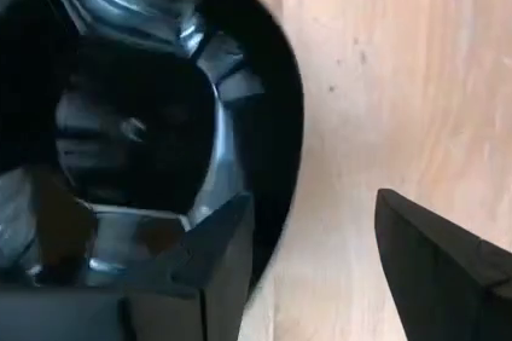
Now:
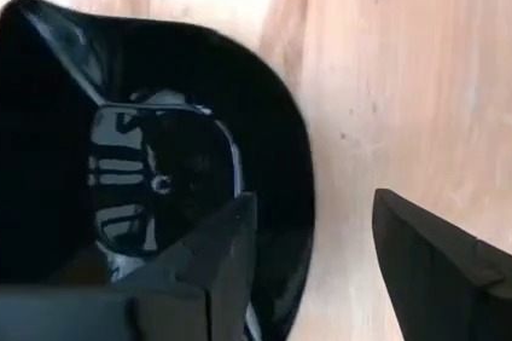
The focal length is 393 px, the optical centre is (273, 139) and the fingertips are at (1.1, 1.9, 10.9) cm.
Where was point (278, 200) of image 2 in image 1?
[265, 159]
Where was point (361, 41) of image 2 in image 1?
out of view
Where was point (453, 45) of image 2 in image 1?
out of view
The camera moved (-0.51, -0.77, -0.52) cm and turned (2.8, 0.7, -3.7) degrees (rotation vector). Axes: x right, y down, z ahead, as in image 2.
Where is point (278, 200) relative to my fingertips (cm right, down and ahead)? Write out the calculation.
Same point in image 1: (265, 159)
Lens distortion: small
Without the rotation = (265, 159) rotated by (-2.8, -0.7, 3.7) degrees = (258, 178)
Shift in y = 178 - 200 = -22 px
Pixels from centre = 178 - 139 = 39 px
Depth = (focal length * move down - pixels from centre * move ahead) / shift = (393 * (-0.77) - 39 * (-0.52)) / (-22) = (-302.61 - (-20.28)) / (-22) = -282.33 / (-22) = 12.8 cm
Right of the camera = (x - centre x) * depth / focal length = (278 - 273) * 12.8 / 393 = 0.2 cm
Down from the camera = (y - centre y) * depth / focal length = (200 - 139) * 12.8 / 393 = 2.0 cm
From the fingertips = (right, down, depth) - fingertips = (0.2, 2.0, 12.8) - (1.1, 1.9, 10.9) = (-0.9, 0.1, 1.9) cm
Between the fingers? no
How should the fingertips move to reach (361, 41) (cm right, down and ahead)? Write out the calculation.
Same point in image 1: out of view, so can't triangulate
Estimated depth: about 12.3 cm
Right of the camera = (x - centre x) * depth / focal length = (361 - 273) * 12.3 / 393 = 2.8 cm
Down from the camera = (y - centre y) * depth / focal length = (41 - 139) * 12.3 / 393 = -3.1 cm
From the fingertips = (right, down, depth) - fingertips = (2.8, -3.1, 12.3) - (1.1, 1.9, 10.9) = (1.7, -5.0, 1.4) cm
Between the fingers? no
